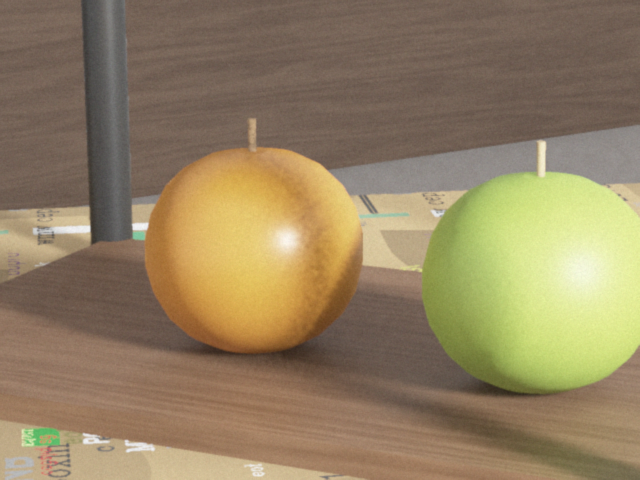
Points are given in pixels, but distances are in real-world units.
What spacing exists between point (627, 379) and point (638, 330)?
32mm

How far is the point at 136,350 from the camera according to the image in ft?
2.24

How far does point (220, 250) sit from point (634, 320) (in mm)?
125

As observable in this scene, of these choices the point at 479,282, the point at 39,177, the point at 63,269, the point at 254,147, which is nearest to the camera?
the point at 479,282

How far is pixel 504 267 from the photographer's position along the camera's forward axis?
0.60 m

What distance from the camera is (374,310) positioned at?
72.4 cm

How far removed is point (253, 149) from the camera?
670 mm

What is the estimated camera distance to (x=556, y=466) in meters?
0.58

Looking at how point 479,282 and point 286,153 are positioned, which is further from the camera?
point 286,153

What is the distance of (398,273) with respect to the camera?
0.77 meters

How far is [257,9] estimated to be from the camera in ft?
15.18

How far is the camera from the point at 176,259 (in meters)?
0.65

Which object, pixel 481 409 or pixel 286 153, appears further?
pixel 286 153

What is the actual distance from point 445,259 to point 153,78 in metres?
3.94

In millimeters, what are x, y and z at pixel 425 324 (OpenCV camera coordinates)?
(35, 28, 707)

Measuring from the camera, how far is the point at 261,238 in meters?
0.65

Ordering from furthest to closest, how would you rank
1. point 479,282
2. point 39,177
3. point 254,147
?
point 39,177, point 254,147, point 479,282

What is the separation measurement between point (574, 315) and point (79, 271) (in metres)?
0.23

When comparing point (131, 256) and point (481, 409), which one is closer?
point (481, 409)

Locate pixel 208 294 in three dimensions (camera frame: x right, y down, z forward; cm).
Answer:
(-3.4, 1.6, 65.0)

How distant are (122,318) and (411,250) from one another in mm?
156

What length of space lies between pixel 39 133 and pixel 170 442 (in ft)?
12.60

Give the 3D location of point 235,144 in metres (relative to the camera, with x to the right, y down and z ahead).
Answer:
(-0.182, -0.206, 4.665)
